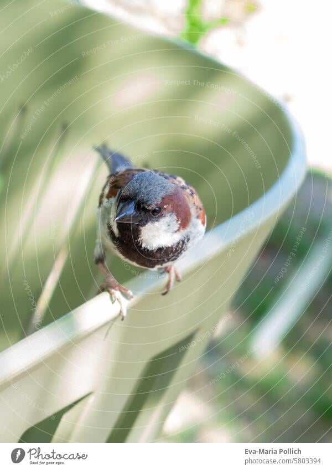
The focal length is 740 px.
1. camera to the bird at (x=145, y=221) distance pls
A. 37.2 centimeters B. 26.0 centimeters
A
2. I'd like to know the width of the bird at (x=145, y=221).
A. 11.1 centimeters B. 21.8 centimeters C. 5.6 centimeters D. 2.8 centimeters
C
